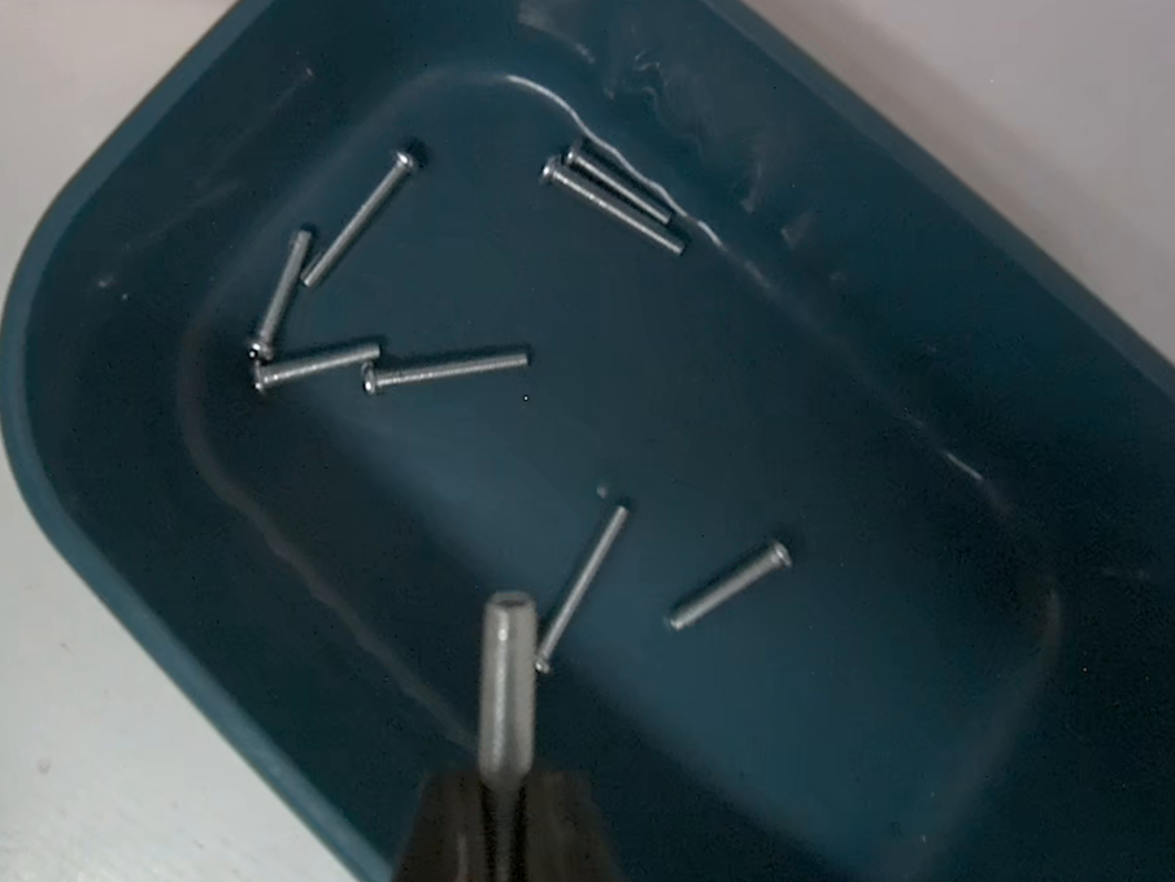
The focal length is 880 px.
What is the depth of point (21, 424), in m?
0.16
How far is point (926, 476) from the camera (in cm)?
22.9
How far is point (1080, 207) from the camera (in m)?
0.24
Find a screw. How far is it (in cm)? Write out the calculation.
Location: (401, 169)
Edges: (302, 284), (413, 152)
Apparent size = √((413 - 302)² + (284 - 152)²) = 172 px
True size ≈ 4.5 cm
Depth = focal length · true size / apparent size = 880 · 4.5 / 172 = 23.0 cm
